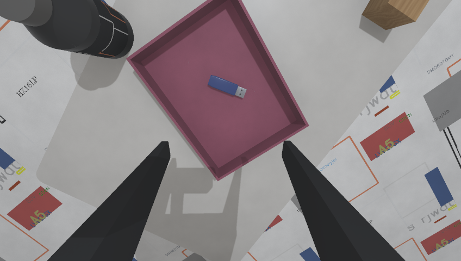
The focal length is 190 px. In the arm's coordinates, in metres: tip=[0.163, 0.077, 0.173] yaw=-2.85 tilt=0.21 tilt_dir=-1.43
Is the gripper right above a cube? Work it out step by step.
Cube: at (393, 12)
Spot straight below the gripper: (223, 115)
Gap right in the image ≈ 0.186 m
Gap up in the image ≈ 0.119 m
Image right, in the arm's axes = (cos(yaw), sin(yaw)) = (cos(-2.85), sin(-2.85)) = (-0.958, -0.287)
Image up, in the arm's axes = (-sin(yaw), cos(yaw)) = (0.287, -0.958)
Move = gap right × image right + gap up × image up = 0.186 × (-0.958, -0.287) + 0.119 × (0.287, -0.958) = (-0.144, -0.167) m
Goal = tip + move = (0.163, 0.077) + (-0.144, -0.167) = (0.019, -0.090) m
Distance to move = √((-0.144)² + (-0.167)²) = 0.221 m
Lined up (within 0.02 m)? 0.221 ≥ 0.02, so no
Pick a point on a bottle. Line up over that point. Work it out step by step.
Bottle: at (73, 25)
Spot straight below the gripper: (223, 115)
Gap right in the image ≈ -0.116 m
Gap up in the image ≈ 0.088 m
Image right, in the arm's axes = (cos(yaw), sin(yaw)) = (cos(-2.85), sin(-2.85)) = (-0.958, -0.287)
Image up, in the arm's axes = (-sin(yaw), cos(yaw)) = (0.287, -0.958)
Move = gap right × image right + gap up × image up = -0.116 × (-0.958, -0.287) + 0.088 × (0.287, -0.958) = (0.136, -0.051) m
Goal = tip + move = (0.163, 0.077) + (0.136, -0.051) = (0.299, 0.026) m
Distance to move = √(0.136² + (-0.051)²) = 0.145 m
Already lined up (within 0.02 m)? 0.145 ≥ 0.02, so no
